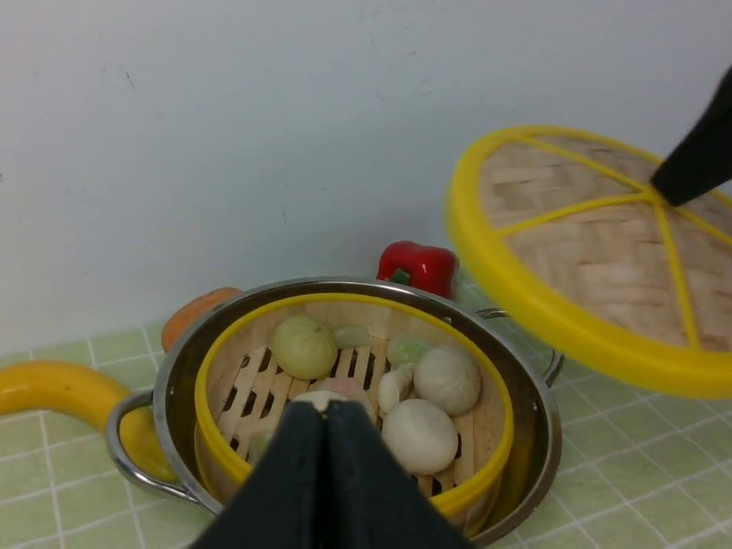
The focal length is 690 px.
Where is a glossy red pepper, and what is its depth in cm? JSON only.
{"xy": [420, 263], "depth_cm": 62.5}
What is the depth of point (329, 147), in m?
0.601
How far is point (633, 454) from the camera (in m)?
0.525
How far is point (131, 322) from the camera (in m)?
0.619
